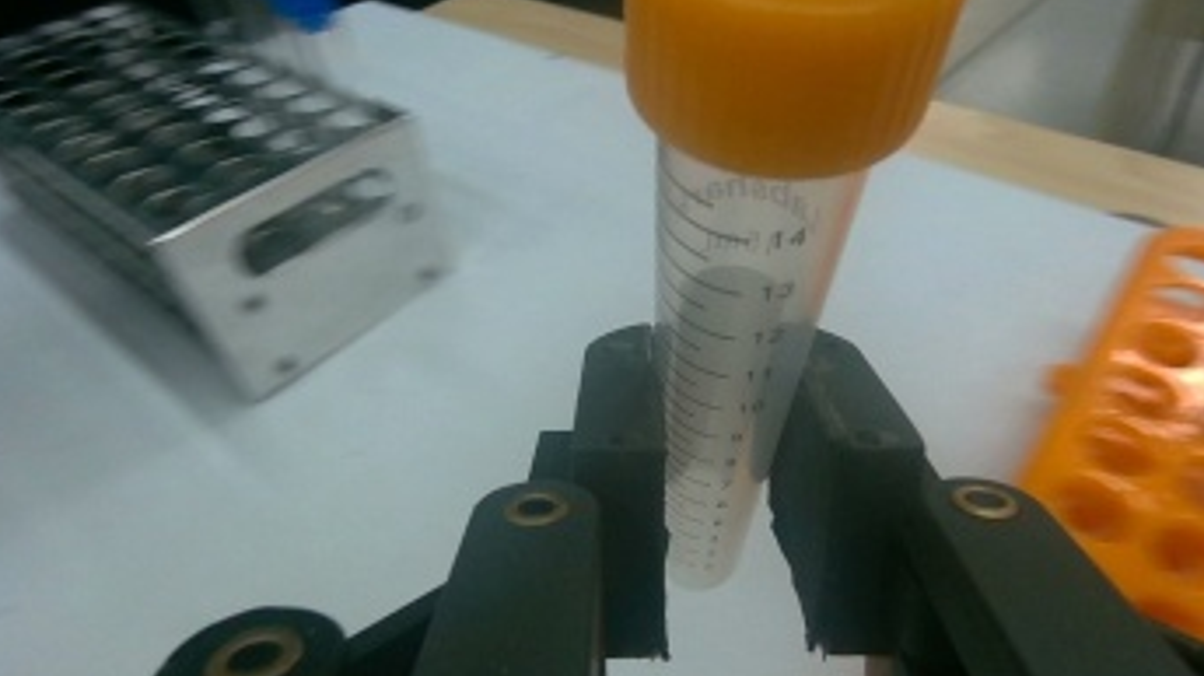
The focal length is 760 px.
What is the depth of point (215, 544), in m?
0.247
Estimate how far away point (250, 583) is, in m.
0.236
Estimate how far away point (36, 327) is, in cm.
32.9
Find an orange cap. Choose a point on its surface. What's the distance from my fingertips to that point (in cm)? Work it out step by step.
Where the fingertips would meet: pixel (720, 443), depth ≈ 11.2 cm
Orange cap: pixel (782, 68), depth ≈ 4.9 cm
Ahead = object depth − fingertip depth = 4.9 − 11.2 = -6.3 cm
Right of the fingertips ≈ -0.1 cm
Down from the fingertips ≈ -2.8 cm
Straight-line distance = √(ahead² + right² + down²) = √((-6.3)² + (-0.1)² + (-2.8)²) = 6.9 cm
